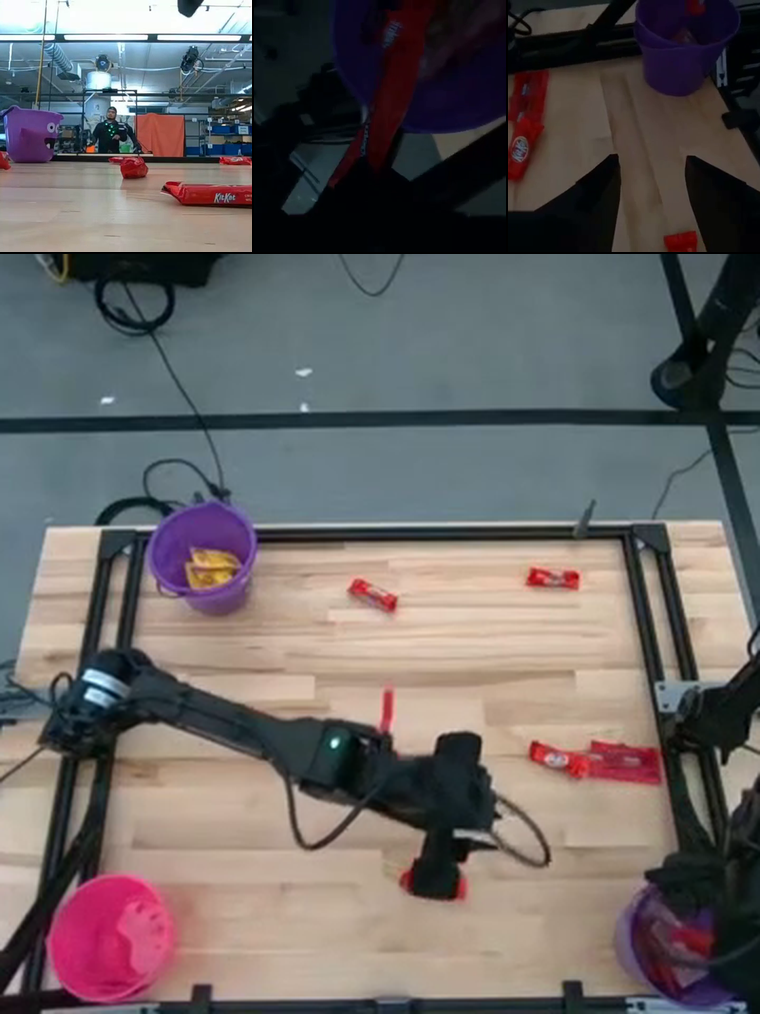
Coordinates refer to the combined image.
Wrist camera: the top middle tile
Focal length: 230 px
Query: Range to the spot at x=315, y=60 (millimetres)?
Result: 1339 millimetres
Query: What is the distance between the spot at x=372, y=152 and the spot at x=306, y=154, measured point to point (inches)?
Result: 91.2 inches
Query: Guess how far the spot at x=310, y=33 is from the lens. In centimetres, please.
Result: 123.1 centimetres
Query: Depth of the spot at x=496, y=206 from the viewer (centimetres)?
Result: 41.8 centimetres
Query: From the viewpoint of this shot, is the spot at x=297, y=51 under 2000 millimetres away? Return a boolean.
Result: True
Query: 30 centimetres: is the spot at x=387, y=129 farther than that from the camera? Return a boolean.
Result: False
